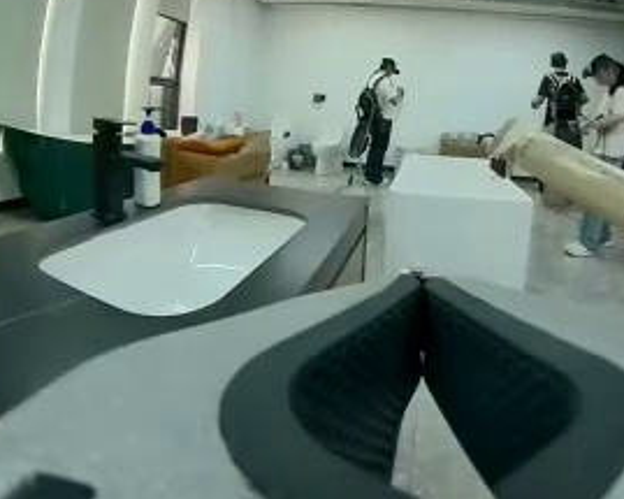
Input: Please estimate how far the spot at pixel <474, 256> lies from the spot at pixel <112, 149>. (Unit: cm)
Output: Around 168 cm
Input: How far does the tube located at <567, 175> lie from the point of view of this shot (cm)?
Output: Around 25 cm
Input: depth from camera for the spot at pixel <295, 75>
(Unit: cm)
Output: Around 490 cm
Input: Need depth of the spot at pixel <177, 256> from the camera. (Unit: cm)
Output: Around 59 cm
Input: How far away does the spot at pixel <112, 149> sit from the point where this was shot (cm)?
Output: Around 65 cm
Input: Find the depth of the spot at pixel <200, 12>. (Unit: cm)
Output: Around 384 cm
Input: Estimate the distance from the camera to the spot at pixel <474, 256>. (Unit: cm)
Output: Around 178 cm
